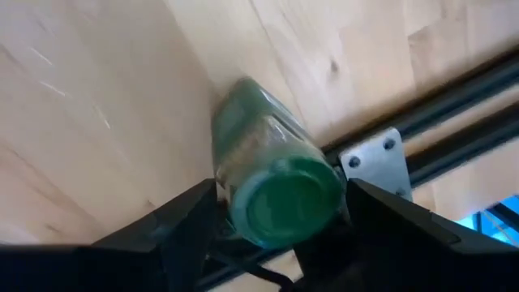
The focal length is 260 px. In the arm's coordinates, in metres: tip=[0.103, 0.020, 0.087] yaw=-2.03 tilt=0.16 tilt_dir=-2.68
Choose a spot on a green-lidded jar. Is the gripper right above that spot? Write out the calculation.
Green-lidded jar: at (272, 186)
Going straight down, the gripper lands at: (256, 112)
Offset right in the picture ≈ -0.007 m (as if seen from straight overhead; perspective puts the point's pixel right of the landing spot)
Offset up in the picture ≈ 0.008 m (as if seen from straight overhead; perspective puts the point's pixel below the landing spot)
Picture right, in the arm's axes = (cos(yaw), sin(yaw)) = (cos(-2.03), sin(-2.03)) = (-0.443, -0.896)
Picture up, in the arm's axes = (-sin(yaw), cos(yaw)) = (0.896, -0.443)
Move = offset right × picture right + offset up × picture up = -0.007 × (-0.443, -0.896) + 0.008 × (0.896, -0.443) = (0.010, 0.003) m
Goal = tip + move = (0.103, 0.020) + (0.010, 0.003) = (0.113, 0.023) m
Distance to move = √(0.010² + 0.003²) = 0.010 m
Lined up (within 0.02 m)? 0.010 < 0.02, so yes
